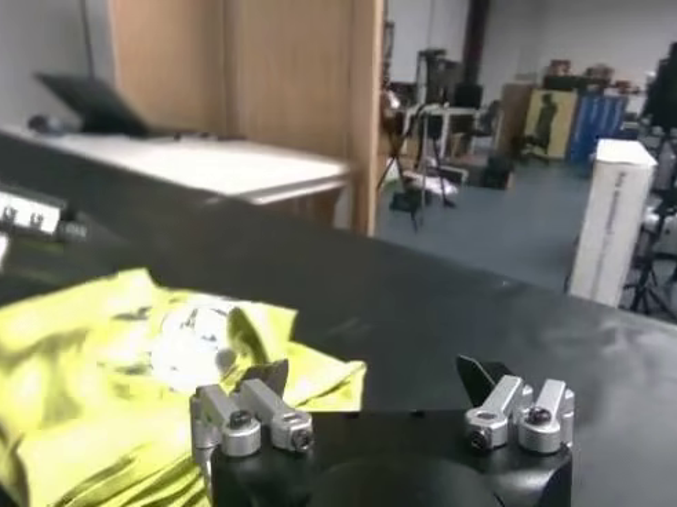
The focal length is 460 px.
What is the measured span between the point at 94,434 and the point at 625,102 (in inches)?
285.21

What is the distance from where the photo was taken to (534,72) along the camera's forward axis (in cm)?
656.0

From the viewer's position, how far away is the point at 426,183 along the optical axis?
443.4 centimetres

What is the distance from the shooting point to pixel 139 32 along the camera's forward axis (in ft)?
6.678

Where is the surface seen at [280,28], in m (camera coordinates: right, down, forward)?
(-0.210, -0.825, 1.677)

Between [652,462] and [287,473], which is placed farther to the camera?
[652,462]

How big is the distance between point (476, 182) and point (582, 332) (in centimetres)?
490.9

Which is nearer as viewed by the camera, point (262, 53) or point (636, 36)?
point (262, 53)

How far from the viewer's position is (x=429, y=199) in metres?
4.326

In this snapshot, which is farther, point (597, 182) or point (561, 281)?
point (561, 281)

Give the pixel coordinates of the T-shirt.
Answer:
[88, 372]

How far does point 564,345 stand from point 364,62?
1.111 m

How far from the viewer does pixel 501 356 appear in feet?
1.356

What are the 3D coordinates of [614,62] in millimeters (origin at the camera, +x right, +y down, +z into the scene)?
(3804, -2629, 6127)

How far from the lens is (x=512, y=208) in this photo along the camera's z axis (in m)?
4.192

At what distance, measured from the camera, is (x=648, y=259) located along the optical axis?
1956 mm

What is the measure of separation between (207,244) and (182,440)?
41.7 centimetres

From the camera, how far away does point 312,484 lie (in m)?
0.130
